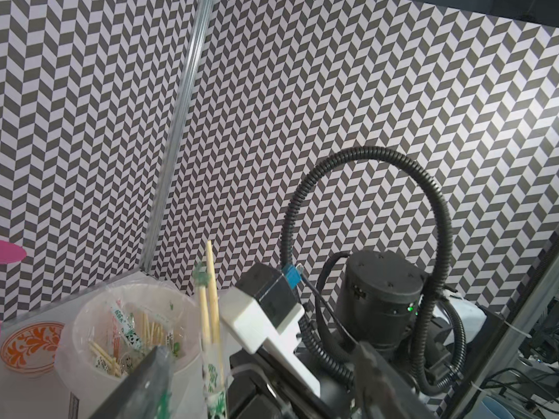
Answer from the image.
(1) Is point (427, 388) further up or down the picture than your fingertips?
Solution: down
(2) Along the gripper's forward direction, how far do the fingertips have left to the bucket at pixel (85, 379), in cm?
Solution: about 13.0 centimeters
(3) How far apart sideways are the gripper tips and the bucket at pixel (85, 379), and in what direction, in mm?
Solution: 201 millimeters to the left
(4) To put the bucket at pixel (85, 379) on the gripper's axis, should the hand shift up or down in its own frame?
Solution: down
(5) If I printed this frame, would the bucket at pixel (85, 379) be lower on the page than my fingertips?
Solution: yes
